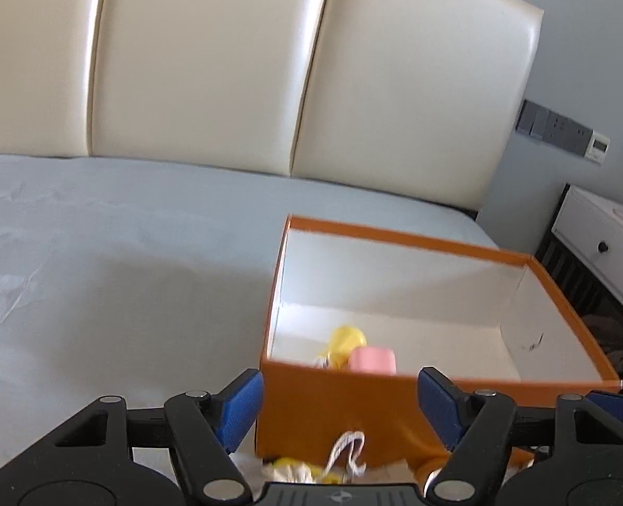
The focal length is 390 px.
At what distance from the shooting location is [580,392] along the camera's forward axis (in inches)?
8.98

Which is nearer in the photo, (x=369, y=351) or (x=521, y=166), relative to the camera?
(x=369, y=351)

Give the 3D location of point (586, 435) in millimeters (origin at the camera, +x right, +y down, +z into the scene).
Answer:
(67, 44, 71)

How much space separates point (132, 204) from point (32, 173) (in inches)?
12.52

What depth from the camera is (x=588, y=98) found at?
796 millimetres

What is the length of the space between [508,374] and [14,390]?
518mm

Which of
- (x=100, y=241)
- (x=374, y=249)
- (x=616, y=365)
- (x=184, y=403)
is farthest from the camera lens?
(x=616, y=365)

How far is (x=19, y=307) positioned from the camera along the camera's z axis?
36.2 centimetres

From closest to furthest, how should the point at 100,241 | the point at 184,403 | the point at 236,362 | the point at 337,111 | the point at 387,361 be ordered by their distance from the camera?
1. the point at 184,403
2. the point at 387,361
3. the point at 236,362
4. the point at 100,241
5. the point at 337,111

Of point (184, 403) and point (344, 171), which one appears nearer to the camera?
point (184, 403)

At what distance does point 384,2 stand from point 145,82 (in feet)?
1.608

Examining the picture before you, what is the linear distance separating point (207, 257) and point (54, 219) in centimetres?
28.4

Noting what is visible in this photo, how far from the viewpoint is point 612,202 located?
871mm

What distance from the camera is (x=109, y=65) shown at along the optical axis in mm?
667

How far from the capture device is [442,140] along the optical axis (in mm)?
772

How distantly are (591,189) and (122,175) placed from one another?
1.202 meters

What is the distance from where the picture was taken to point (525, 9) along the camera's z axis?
622mm

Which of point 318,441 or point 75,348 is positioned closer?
point 318,441

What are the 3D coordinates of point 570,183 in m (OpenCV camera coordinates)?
(0.716, -0.209, 0.913)

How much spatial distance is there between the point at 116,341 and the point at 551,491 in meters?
0.391

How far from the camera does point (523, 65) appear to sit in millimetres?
681

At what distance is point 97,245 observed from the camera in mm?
495

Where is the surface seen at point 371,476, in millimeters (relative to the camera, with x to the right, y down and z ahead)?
(37, 141, 217)
